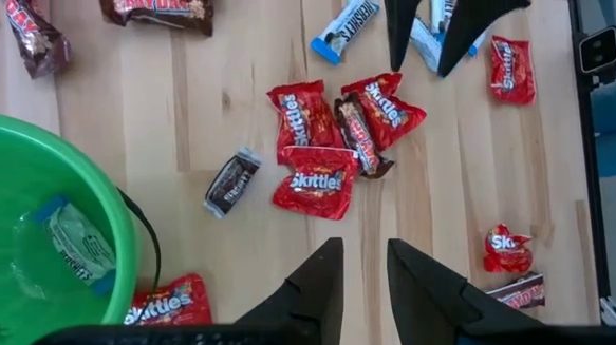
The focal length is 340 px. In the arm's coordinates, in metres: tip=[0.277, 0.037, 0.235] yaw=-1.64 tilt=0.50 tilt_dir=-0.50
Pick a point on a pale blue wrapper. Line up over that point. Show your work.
Pale blue wrapper: pixel (75, 243)
Where the gripper would land: (294, 235)
Error right in the picture ≈ -0.182 m
Error up in the picture ≈ -0.005 m
Picture right, in the arm's axes = (cos(yaw), sin(yaw)) = (cos(-1.64), sin(-1.64)) = (-0.069, -0.998)
Picture up, in the arm's axes = (-sin(yaw), cos(yaw)) = (0.998, -0.069)
Move = error right × picture right + error up × picture up = -0.182 × (-0.069, -0.998) + (-0.005) × (0.998, -0.069) = (0.008, 0.182) m
Target = tip + move = (0.277, 0.037) + (0.008, 0.182) = (0.285, 0.219) m
Distance to move = √(0.008² + 0.182²) = 0.182 m
Lined up before the move (within 0.02 m)? 0.182 ≥ 0.02, so no
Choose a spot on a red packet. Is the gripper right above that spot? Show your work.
Red packet: pixel (163, 306)
Where the gripper would land: (294, 235)
Error right in the picture ≈ -0.118 m
Error up in the picture ≈ -0.062 m
Picture right, in the arm's axes = (cos(yaw), sin(yaw)) = (cos(-1.64), sin(-1.64)) = (-0.069, -0.998)
Picture up, in the arm's axes = (-sin(yaw), cos(yaw)) = (0.998, -0.069)
Move = error right × picture right + error up × picture up = -0.118 × (-0.069, -0.998) + (-0.062) × (0.998, -0.069) = (-0.054, 0.122) m
Target = tip + move = (0.277, 0.037) + (-0.054, 0.122) = (0.223, 0.159) m
Distance to move = √((-0.054)² + 0.122²) = 0.133 m
Lined up (within 0.02 m)? 0.133 ≥ 0.02, so no
